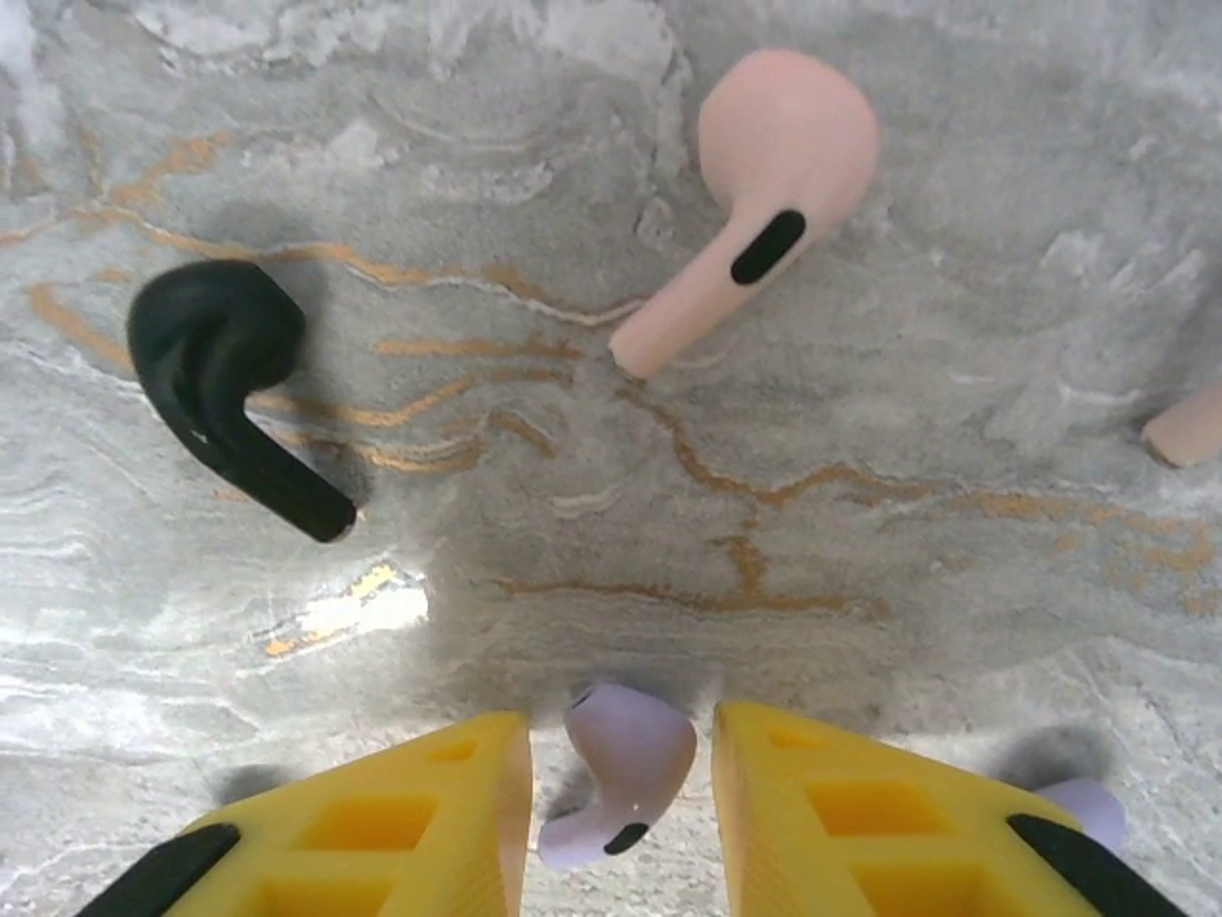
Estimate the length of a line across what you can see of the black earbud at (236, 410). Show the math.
True size: about 2.5 cm
Edge pixels: (197, 263), (262, 504)
Apparent size = sqrt((262 - 197)^2 + (504 - 263)^2) = 250 px
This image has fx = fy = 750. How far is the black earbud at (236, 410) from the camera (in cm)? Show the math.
Distance from the camera = focal length * true size / apparent size = 750 * 2.5 / 250 = 7.5 cm
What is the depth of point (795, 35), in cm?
7.0
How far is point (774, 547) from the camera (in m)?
0.089
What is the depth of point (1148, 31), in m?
0.068
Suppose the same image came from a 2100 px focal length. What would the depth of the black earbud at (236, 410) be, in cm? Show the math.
Distance from the camera = focal length * true size / apparent size = 2100 * 2.5 / 250 = 21.0 cm
